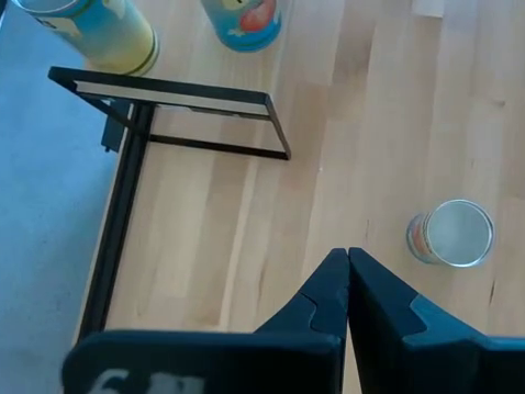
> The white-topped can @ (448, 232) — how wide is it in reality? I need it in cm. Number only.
6.5
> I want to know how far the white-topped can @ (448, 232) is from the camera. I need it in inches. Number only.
14.2
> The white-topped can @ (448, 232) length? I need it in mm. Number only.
100
